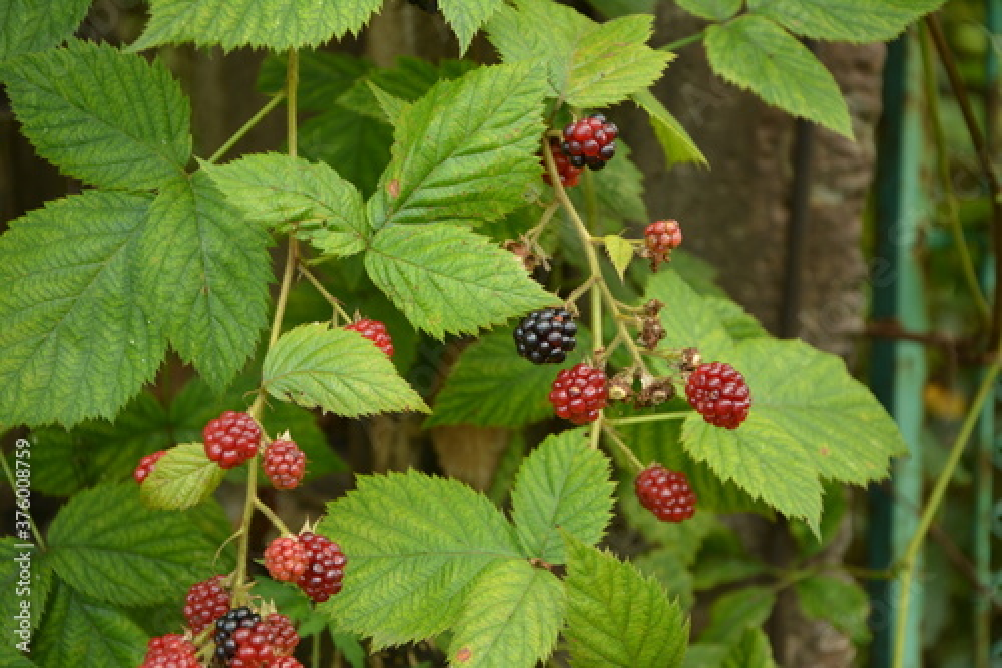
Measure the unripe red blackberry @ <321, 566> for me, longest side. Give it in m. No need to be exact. At full length, the unripe red blackberry @ <321, 566> measures close to 0.02 m.
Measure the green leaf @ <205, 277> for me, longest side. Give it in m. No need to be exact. At full length, the green leaf @ <205, 277> measures close to 0.06 m.
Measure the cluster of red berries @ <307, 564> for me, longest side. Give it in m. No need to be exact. At full length, the cluster of red berries @ <307, 564> measures close to 0.02 m.
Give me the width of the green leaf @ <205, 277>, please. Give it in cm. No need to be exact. The real width of the green leaf @ <205, 277> is roughly 4 cm.
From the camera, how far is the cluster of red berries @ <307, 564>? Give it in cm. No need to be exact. The z-distance from the camera to the cluster of red berries @ <307, 564> is 43 cm.
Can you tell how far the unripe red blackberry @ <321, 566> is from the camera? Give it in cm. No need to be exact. The range from the camera to the unripe red blackberry @ <321, 566> is 44 cm.
